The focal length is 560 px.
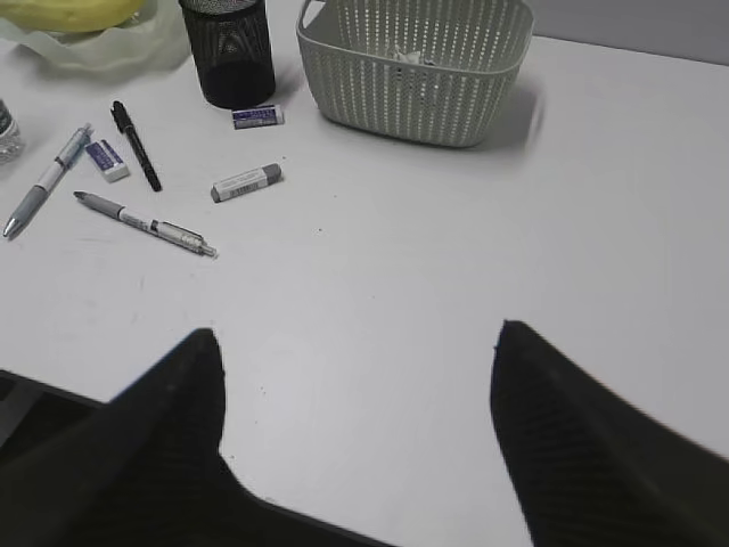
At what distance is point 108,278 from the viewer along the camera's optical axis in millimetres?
439

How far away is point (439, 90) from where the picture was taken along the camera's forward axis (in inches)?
18.90

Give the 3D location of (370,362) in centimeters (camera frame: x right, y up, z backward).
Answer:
(0.3, -7.8, -39.1)

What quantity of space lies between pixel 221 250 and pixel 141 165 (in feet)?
0.428

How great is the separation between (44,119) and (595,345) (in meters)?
0.551

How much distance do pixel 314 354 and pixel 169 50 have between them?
17.31 inches

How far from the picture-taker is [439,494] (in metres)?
0.336

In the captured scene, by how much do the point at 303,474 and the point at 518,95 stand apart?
44.3cm

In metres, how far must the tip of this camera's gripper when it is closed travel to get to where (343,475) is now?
0.248

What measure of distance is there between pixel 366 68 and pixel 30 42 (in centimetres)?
36.8

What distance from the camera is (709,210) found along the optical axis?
19.19 inches

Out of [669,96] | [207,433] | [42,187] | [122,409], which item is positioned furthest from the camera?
[669,96]

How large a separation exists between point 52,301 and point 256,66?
288mm

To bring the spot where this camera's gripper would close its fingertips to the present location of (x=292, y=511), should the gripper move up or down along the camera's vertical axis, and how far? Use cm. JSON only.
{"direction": "down", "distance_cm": 12.7}

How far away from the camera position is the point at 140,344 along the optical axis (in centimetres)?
40.2

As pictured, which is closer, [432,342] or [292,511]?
[292,511]

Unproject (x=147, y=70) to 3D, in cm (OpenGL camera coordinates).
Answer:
(-24.3, 20.1, -62.3)

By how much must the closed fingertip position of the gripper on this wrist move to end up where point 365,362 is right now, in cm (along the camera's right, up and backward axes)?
(0.0, -5.2, -27.0)

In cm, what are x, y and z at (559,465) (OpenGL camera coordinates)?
(3.1, -3.4, -8.9)

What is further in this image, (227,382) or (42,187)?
(42,187)

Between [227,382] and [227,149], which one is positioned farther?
[227,149]

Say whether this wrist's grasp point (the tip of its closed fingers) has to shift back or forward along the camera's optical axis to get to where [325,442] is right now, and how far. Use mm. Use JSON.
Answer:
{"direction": "forward", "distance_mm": 234}

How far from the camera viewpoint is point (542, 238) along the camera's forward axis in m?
0.466

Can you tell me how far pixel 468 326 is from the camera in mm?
410

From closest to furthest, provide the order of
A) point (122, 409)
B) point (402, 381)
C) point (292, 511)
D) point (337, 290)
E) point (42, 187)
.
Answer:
point (122, 409)
point (292, 511)
point (402, 381)
point (337, 290)
point (42, 187)

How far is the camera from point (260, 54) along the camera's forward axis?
55.4 centimetres

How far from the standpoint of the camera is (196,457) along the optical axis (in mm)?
103
